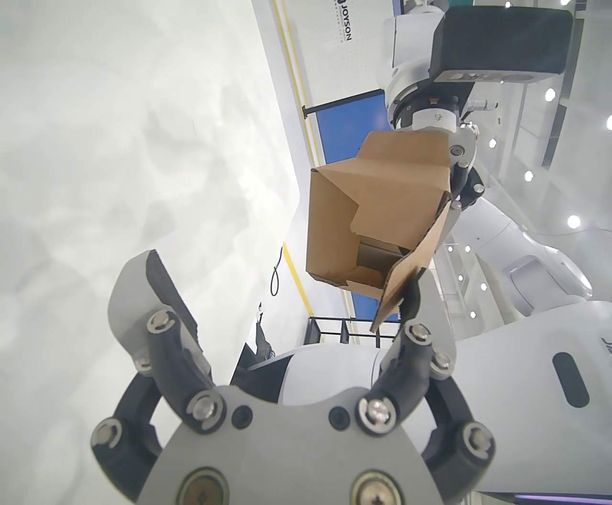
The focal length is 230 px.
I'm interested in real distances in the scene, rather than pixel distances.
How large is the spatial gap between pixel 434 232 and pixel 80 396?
10.41 inches

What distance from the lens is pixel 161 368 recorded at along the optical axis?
0.07 m

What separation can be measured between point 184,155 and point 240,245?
0.520ft

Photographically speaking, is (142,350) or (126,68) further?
(126,68)

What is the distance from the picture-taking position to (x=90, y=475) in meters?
0.16

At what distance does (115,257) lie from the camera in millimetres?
194

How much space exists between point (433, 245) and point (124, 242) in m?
0.24

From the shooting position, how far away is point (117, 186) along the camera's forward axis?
0.643 feet

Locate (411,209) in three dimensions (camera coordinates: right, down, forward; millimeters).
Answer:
(58, -23, 110)

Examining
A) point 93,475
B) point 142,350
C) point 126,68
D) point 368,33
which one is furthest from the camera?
point 368,33

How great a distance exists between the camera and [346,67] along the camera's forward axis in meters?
2.32

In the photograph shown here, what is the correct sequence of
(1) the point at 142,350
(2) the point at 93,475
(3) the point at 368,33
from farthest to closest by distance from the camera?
(3) the point at 368,33
(2) the point at 93,475
(1) the point at 142,350

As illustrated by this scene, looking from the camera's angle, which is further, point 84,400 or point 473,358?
point 473,358

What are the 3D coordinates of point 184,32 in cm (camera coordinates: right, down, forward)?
(-13.5, -28.0, 26.5)

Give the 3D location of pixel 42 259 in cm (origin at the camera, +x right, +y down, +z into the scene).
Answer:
(-17.1, 0.2, 14.5)

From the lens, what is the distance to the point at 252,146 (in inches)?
16.73

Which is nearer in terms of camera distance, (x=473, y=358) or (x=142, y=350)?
(x=142, y=350)

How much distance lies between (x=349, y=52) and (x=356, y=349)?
9.497ft

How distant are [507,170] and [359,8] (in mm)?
4558

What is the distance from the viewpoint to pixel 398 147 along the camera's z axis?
6.08 inches

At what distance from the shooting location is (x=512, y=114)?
4.03 metres

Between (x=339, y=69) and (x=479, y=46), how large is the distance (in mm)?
2958

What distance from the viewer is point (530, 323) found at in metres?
0.33
